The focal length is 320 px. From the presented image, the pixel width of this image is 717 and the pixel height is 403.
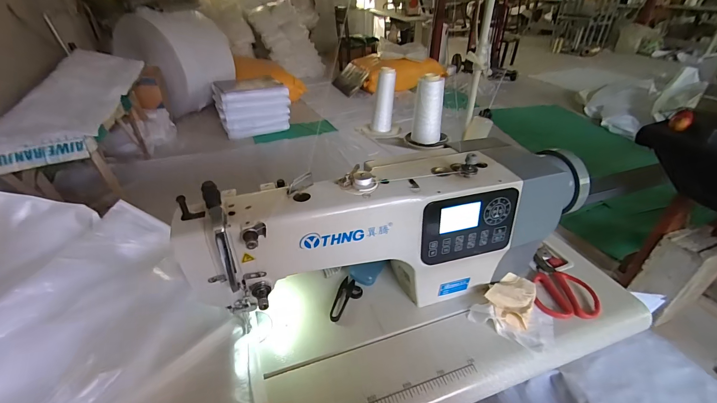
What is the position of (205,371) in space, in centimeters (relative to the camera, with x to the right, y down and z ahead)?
(-21.1, 23.5, 44.6)

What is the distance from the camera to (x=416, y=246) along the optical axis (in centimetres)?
45.7

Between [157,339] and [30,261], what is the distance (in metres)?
0.339

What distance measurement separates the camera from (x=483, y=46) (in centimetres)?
70.1

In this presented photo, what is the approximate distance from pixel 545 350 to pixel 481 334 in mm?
93

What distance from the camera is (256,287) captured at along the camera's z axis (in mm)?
416

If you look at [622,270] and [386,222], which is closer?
[386,222]

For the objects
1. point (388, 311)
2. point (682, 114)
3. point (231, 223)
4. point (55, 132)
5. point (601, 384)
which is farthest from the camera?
point (55, 132)

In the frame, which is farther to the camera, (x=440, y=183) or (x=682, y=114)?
(x=682, y=114)

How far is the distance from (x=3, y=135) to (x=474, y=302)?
88.08 inches

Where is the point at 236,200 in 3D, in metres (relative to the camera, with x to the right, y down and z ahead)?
(-0.153, -0.001, 0.405)

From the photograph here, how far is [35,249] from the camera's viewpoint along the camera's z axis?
0.575m

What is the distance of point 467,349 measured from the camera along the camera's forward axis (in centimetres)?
48.7

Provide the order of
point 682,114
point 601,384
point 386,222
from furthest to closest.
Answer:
point 682,114 > point 601,384 > point 386,222

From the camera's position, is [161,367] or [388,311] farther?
[388,311]

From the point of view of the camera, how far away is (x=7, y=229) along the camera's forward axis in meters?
0.512

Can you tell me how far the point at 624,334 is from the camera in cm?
52.1

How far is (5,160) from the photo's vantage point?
160.2cm

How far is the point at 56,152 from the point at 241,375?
190.1cm

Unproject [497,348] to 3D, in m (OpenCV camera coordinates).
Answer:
(0.209, 0.222, 0.488)

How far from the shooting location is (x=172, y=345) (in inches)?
17.74

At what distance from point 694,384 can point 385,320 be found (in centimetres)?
65.4

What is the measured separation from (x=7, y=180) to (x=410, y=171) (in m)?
2.226
